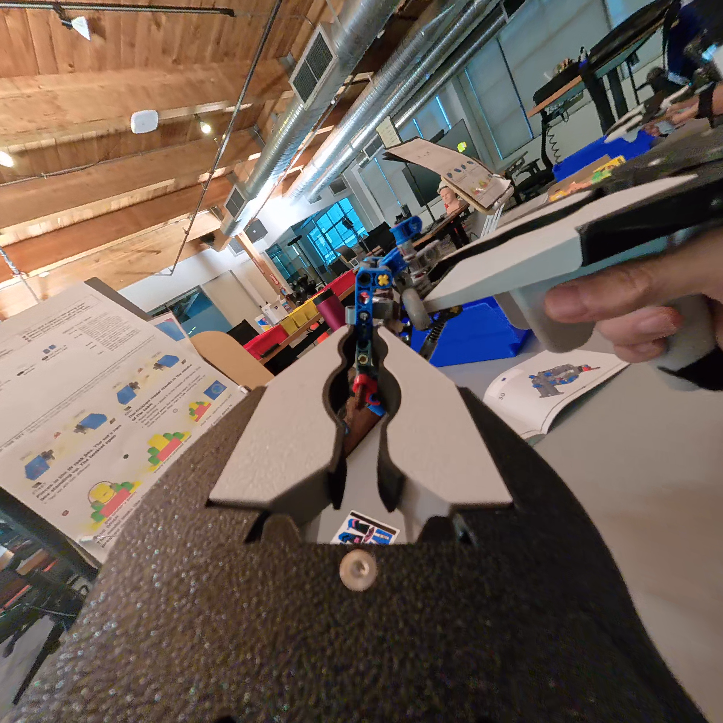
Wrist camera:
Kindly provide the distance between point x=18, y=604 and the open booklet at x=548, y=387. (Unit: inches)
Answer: 90.0 inches
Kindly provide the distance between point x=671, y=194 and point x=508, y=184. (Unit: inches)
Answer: 54.3 inches
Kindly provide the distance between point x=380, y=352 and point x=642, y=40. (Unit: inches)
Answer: 116.5 inches
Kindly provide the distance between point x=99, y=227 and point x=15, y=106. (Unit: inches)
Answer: 98.6 inches
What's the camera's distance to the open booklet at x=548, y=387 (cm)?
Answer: 34.4 centimeters
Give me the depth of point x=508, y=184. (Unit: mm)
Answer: 1211 millimeters
